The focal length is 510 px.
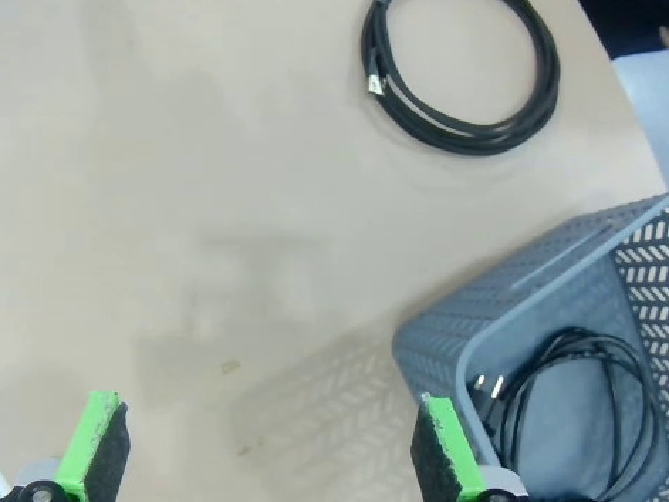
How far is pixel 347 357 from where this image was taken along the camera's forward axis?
34.1cm

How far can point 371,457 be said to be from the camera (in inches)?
13.45

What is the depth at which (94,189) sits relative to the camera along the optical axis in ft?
1.021

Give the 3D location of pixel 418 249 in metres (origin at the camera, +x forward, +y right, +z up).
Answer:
(0.355, 0.058, 0.001)

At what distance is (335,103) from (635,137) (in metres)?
0.276

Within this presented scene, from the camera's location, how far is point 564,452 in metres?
0.371

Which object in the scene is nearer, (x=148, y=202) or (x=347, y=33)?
(x=148, y=202)

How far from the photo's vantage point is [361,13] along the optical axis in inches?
13.95

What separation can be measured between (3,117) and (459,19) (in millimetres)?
347

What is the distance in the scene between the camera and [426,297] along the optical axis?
1.163 feet

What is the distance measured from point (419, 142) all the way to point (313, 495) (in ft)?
0.850

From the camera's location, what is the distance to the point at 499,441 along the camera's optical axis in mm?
345

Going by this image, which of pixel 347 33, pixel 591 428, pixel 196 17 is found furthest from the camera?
pixel 591 428

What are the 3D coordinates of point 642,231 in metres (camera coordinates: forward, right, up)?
(0.341, 0.232, 0.016)

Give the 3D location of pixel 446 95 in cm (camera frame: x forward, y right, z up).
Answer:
(36.5, 8.3, 11.4)

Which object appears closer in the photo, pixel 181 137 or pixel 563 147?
pixel 181 137

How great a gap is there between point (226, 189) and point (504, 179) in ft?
0.666

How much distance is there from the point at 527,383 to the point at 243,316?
207 mm

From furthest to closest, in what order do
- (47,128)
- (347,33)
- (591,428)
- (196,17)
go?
1. (591,428)
2. (347,33)
3. (196,17)
4. (47,128)

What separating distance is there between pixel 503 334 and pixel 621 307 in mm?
121

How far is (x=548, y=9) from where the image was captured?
391mm

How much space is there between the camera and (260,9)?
33.9 centimetres

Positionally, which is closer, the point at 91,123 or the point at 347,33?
the point at 91,123
